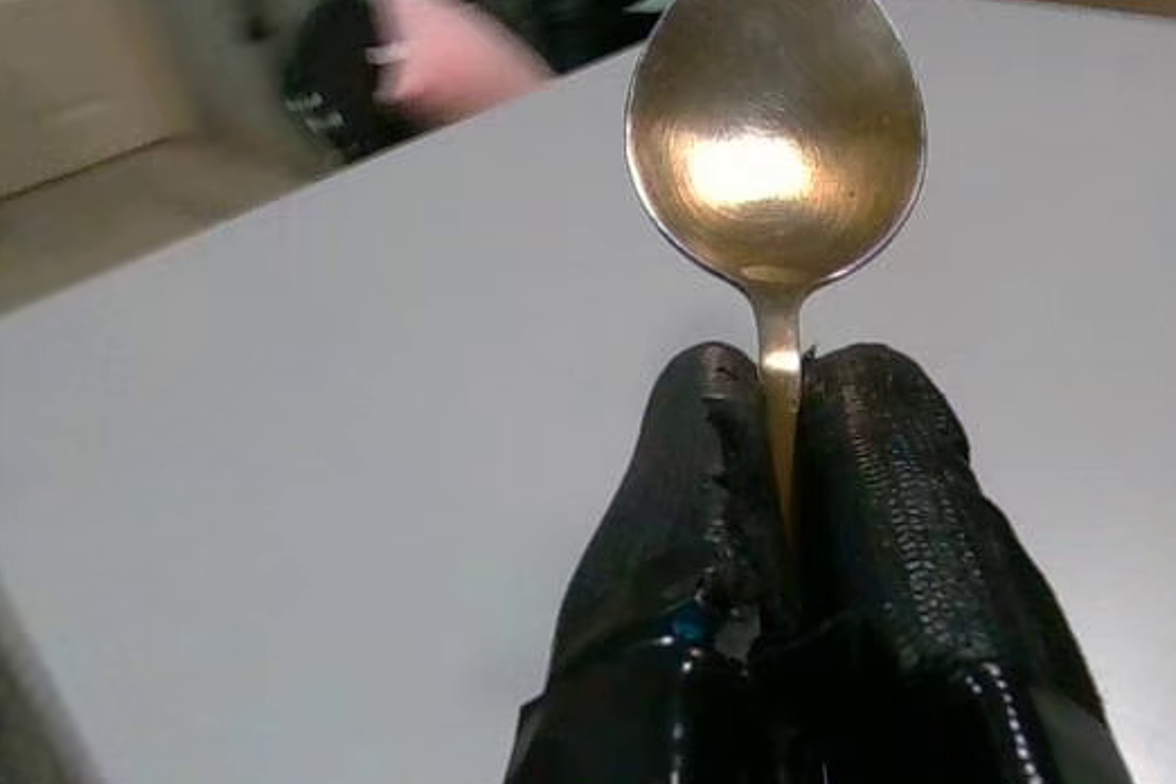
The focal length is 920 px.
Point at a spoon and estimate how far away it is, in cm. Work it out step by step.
Pixel: (776, 116)
Endpoints: (695, 262), (925, 158)
Span in pixels = √((925 - 695)² + (262 - 158)²) = 252 px
True span ≈ 3.4 cm
Depth = focal length × true span / span in pixels = 920 × 3.4 / 252 = 12.4 cm
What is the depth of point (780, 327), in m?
0.118
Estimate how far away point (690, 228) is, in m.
0.122
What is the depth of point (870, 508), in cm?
6.9
